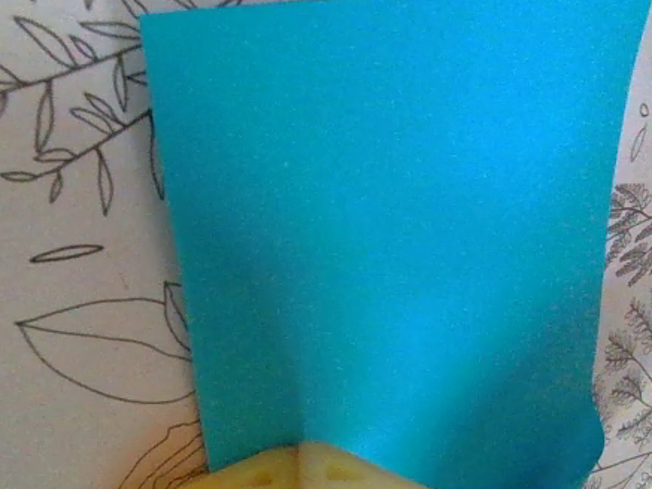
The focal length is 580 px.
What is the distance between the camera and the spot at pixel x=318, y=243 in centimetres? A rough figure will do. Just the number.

8

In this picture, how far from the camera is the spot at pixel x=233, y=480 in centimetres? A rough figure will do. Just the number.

8

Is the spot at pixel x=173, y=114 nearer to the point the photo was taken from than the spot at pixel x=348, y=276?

Yes

